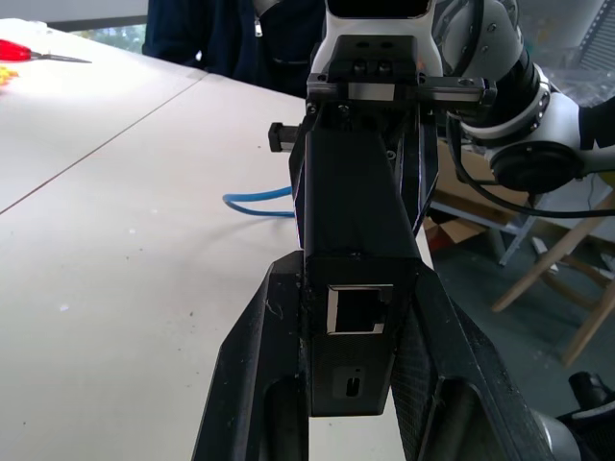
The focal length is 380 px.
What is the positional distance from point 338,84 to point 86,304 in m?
0.225

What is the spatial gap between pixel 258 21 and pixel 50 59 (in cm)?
39.2

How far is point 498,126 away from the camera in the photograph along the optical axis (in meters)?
0.286

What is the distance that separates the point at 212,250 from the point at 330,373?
0.259 m

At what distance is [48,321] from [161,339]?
0.234 feet

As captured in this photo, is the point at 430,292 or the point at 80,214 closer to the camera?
the point at 430,292

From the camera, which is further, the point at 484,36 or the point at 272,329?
the point at 484,36

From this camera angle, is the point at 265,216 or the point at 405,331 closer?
the point at 405,331

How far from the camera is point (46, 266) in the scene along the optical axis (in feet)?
0.896

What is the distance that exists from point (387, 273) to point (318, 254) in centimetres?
1.4

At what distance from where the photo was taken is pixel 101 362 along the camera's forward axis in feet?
0.742

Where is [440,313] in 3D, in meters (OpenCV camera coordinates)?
(0.025, 0.015, 0.072)

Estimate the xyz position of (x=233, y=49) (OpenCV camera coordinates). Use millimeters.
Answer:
(-154, -385, 792)

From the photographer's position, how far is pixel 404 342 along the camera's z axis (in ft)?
0.255

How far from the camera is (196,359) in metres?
0.242

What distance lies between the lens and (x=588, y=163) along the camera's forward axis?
292 millimetres

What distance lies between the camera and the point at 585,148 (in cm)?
28.9

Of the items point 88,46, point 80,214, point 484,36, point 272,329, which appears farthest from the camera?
point 88,46

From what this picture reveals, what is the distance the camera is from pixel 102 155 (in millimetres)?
410

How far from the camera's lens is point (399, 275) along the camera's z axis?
73 millimetres

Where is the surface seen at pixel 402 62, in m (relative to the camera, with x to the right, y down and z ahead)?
(0.035, -0.063, 0.140)

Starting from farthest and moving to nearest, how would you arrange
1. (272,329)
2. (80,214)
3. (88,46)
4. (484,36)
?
(88,46) → (80,214) → (484,36) → (272,329)

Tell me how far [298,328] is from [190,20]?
0.868 m
